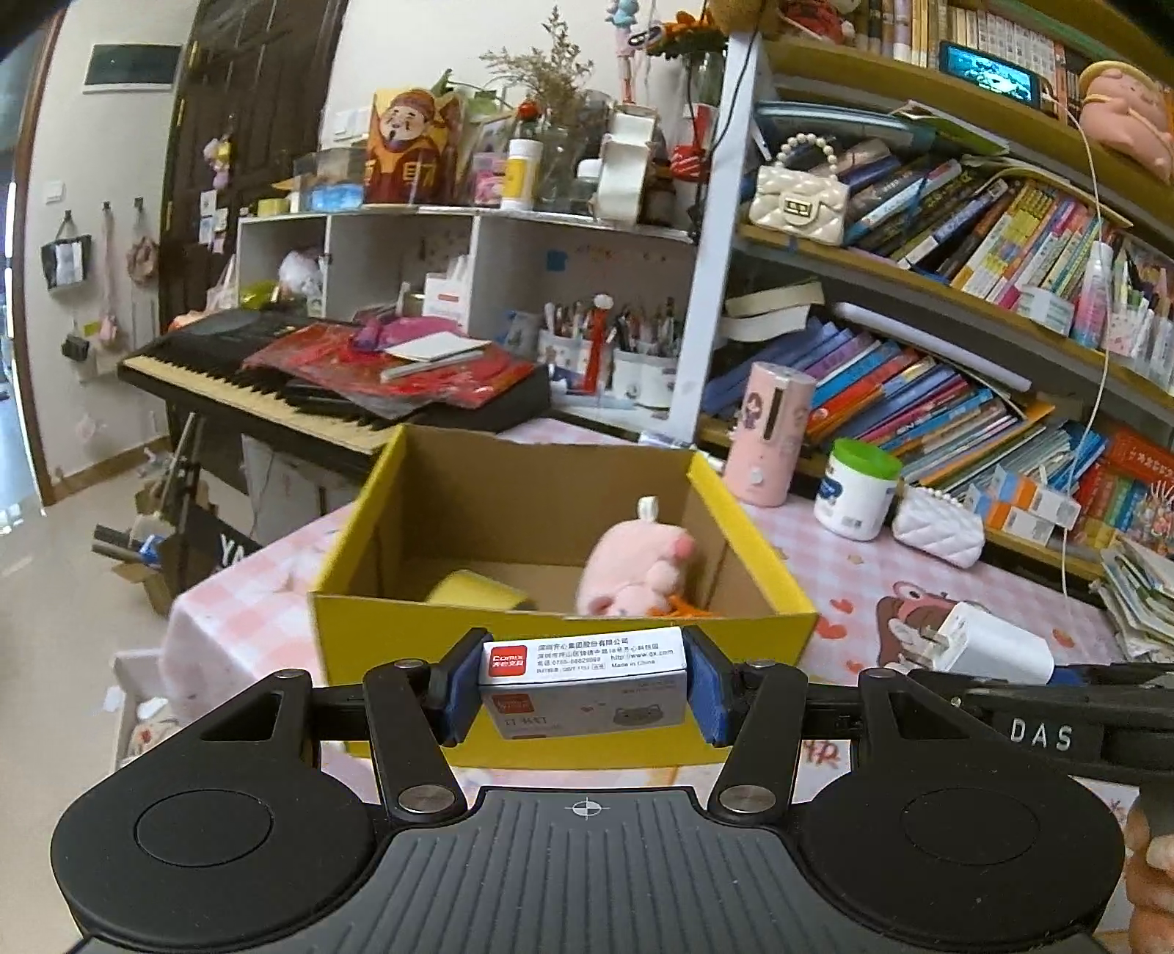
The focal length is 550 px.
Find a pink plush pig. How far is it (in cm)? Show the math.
Position in the image: (633, 571)
Endpoints: (596, 543), (676, 593)
Span in pixels = sqrt((676 - 596)^2 + (593 - 543)^2) = 94 px
Actual span ≈ 6.8 cm
Distance = focal length * actual span / span in pixels = 550 * 6.8 / 94 = 39.8 cm
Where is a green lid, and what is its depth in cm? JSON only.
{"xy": [858, 455], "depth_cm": 59.0}
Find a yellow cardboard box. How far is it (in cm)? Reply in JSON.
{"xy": [446, 501], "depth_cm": 42.9}
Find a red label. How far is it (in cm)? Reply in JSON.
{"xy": [507, 660], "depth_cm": 12.7}
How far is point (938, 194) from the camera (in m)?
0.543
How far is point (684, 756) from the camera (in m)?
0.294
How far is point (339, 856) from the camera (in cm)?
4.6
